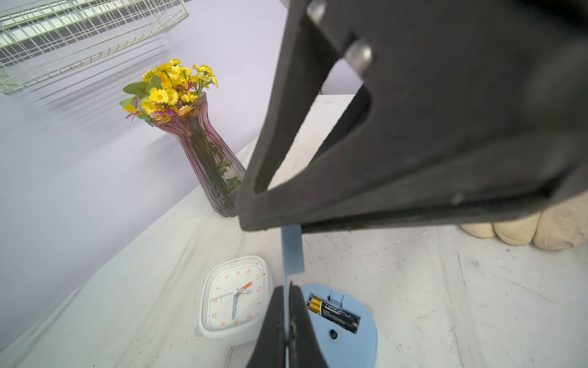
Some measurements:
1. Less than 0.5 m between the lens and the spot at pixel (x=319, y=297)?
yes
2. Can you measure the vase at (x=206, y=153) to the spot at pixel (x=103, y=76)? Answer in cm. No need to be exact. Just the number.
28
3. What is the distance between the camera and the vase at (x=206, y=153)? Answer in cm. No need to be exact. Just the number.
37
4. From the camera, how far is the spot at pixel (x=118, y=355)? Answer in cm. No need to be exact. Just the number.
30
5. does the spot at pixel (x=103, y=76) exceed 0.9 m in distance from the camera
no
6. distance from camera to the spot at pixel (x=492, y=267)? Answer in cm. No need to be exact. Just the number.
23
